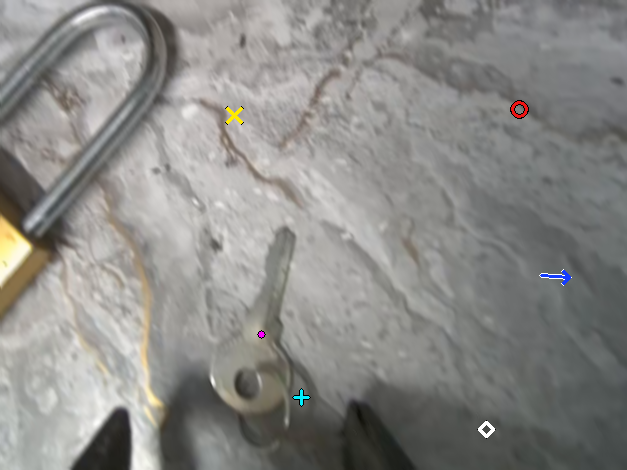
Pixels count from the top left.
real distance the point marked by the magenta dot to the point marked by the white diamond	5.4 cm
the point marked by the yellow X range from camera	12.2 cm
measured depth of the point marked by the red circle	12.0 cm
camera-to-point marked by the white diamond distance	10.6 cm
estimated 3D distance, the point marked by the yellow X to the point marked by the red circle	7.8 cm
